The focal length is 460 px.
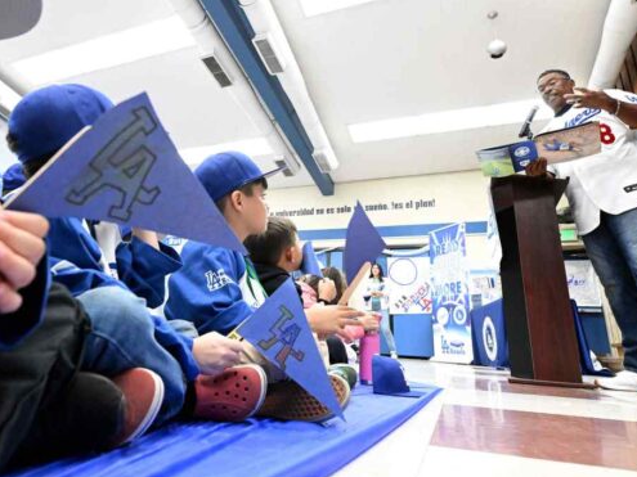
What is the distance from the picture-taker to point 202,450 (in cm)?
61

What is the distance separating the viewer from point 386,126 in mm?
4641

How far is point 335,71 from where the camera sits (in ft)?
12.0

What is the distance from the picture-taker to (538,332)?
1840 mm

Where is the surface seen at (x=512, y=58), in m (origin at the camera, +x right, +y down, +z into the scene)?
(1.44, -1.36, 3.58)

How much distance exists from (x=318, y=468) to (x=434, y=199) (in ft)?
18.3

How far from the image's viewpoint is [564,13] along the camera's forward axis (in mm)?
3127

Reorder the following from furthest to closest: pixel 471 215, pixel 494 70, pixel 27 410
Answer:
pixel 471 215 > pixel 494 70 > pixel 27 410

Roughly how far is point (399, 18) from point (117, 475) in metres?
3.19

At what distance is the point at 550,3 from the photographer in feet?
9.93

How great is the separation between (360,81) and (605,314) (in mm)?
2881

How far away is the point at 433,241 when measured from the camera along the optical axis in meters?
4.87

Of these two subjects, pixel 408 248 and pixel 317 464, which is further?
pixel 408 248

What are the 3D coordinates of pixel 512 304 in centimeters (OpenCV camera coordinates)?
(83, 28, 215)

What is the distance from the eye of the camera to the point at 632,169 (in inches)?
73.2

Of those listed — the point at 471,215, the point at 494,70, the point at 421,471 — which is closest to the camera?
the point at 421,471

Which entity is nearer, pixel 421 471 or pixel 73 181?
pixel 73 181

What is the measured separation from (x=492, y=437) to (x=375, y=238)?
1.46 ft

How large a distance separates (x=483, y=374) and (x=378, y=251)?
1.86 m

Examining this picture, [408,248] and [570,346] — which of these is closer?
[570,346]

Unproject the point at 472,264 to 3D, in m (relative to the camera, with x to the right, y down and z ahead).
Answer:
(1.74, 0.28, 5.60)

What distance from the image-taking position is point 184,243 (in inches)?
40.5

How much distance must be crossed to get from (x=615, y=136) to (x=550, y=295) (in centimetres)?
70
